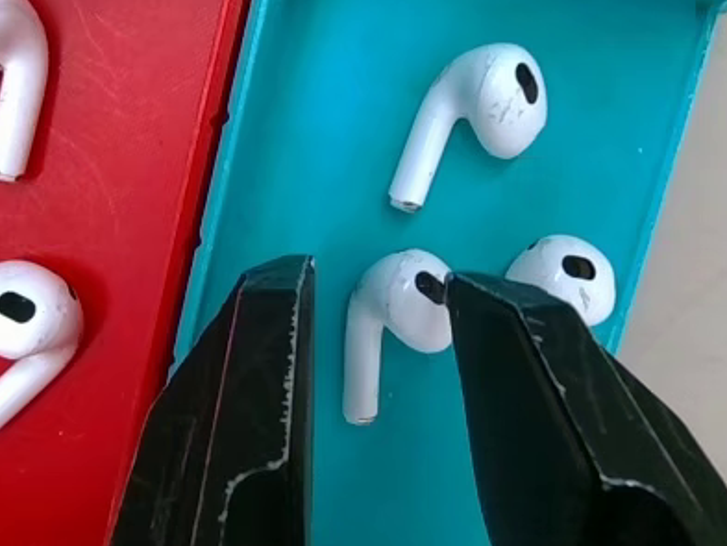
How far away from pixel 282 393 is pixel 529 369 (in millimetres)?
24

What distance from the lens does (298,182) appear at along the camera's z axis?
129mm

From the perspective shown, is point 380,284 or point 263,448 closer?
point 263,448

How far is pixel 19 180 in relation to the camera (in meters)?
0.122

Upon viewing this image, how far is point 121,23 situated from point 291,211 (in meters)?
0.043

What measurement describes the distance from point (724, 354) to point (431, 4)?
0.086 m

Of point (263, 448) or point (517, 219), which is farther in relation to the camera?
point (517, 219)

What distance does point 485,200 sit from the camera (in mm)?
133

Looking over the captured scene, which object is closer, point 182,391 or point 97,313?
point 182,391

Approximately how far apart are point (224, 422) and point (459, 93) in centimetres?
7.7

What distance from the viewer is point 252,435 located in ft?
0.202

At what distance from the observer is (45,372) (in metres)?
0.123

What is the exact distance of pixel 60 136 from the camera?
0.121 metres

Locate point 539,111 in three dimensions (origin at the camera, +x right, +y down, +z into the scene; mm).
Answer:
(29, -27, 122)

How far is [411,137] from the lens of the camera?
0.414 ft

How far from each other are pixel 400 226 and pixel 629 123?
46mm

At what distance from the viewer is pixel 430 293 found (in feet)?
0.407

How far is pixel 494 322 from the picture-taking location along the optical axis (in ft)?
0.265

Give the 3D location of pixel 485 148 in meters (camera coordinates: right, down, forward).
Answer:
(0.021, -0.021, 0.126)

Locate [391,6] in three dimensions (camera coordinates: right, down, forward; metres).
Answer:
(0.005, -0.046, 0.125)
